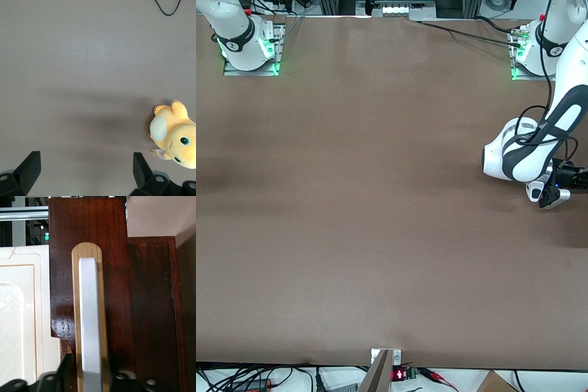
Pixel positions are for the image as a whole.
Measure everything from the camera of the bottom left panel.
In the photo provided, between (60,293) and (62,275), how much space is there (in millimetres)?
17

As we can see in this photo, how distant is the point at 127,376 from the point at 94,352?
1.26 inches

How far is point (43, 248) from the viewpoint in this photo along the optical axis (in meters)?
0.301

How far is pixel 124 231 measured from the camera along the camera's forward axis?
173mm

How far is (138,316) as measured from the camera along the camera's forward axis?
0.935 ft

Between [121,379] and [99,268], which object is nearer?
[121,379]

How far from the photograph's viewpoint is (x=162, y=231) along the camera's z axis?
1.145 feet

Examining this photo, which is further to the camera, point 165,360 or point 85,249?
point 165,360

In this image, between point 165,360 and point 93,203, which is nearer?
point 93,203

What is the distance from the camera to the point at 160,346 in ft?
0.921

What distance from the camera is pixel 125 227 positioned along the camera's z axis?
0.174 meters

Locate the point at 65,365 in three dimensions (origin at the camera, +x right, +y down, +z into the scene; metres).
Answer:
(-0.025, 0.055, 0.132)

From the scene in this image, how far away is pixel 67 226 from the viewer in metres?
0.171

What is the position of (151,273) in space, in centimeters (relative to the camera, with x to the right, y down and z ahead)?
(9.0, -3.3, 29.0)

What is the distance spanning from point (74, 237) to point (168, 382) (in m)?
0.262

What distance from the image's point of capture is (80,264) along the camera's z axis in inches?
5.80

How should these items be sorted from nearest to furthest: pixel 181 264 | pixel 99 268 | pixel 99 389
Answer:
pixel 99 389, pixel 99 268, pixel 181 264

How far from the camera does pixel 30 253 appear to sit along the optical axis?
0.301 meters

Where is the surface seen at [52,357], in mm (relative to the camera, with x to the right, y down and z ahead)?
(-75, 106, 288)

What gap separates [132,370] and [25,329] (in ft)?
0.663

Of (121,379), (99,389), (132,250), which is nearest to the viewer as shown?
(121,379)

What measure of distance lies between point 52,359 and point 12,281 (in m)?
0.148

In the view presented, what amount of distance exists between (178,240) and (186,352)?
0.177 metres
